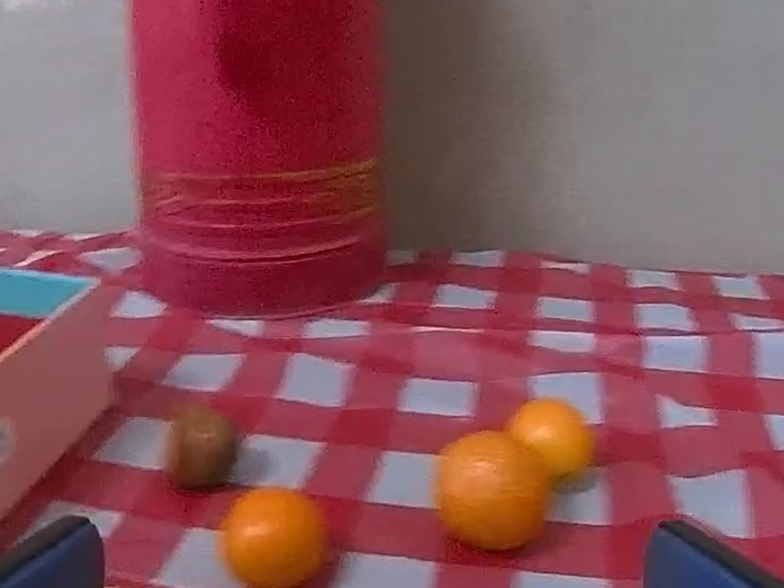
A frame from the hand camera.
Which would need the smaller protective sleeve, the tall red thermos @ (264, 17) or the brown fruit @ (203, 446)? the brown fruit
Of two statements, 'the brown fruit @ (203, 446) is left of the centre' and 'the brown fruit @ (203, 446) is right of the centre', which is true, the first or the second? the first
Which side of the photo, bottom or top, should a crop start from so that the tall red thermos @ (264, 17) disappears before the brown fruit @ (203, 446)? top
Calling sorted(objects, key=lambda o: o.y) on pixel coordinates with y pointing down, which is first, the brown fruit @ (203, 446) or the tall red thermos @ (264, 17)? the tall red thermos
